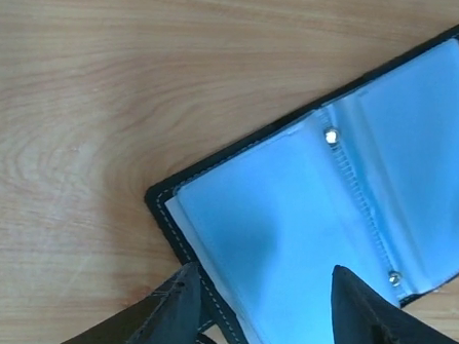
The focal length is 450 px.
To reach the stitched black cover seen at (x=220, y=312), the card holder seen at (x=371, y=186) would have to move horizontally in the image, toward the left.
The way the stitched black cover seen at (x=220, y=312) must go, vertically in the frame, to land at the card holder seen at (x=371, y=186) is up.
